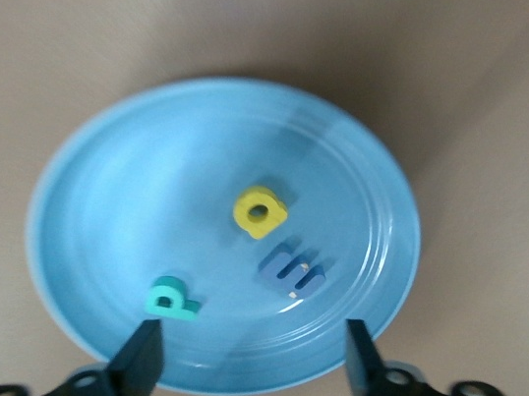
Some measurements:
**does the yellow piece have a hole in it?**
Yes, it does

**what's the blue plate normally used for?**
Serving or holding food

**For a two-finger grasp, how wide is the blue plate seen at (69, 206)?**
19.1cm

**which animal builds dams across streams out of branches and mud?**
Beavers build dams out of branches and mud.

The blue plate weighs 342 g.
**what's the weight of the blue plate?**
The blue plate weighs 342 g.

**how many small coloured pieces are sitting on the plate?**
There are three small pieces on the plate.

